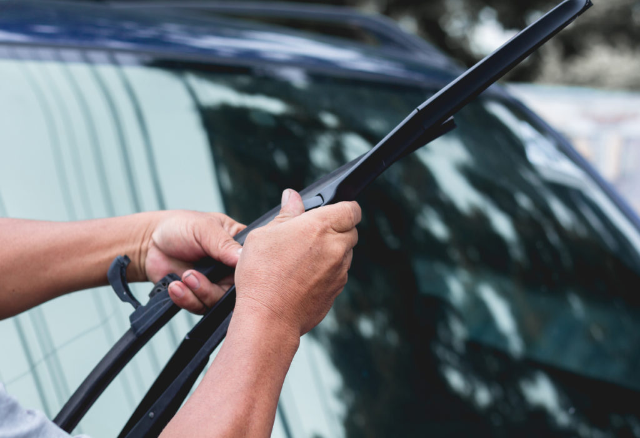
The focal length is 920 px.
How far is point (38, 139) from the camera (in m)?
0.779
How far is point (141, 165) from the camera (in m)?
0.806
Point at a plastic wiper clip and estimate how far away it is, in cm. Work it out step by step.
Pixel: (155, 297)
Edge pixels: (110, 265), (165, 321)
Apparent size = sqrt((165 - 110)^2 + (321 - 265)^2) = 78 px
Physical size ≈ 5.5 cm
Distance from the camera = focal length * physical size / apparent size = 920 * 5.5 / 78 = 64.9 cm
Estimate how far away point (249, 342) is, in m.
0.565
